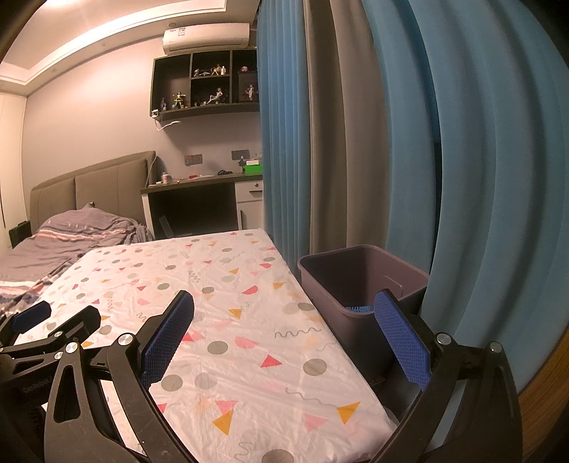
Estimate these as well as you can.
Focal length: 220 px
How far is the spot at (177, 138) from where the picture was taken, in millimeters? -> 1749 mm.
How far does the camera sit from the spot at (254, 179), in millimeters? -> About 1526 mm from the camera.
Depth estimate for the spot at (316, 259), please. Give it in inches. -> Depth: 19.6 in.
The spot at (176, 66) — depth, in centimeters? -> I'd estimate 139.6 cm.
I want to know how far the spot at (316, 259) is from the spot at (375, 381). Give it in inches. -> Close to 13.5 in.
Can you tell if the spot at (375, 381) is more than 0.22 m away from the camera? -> Yes.
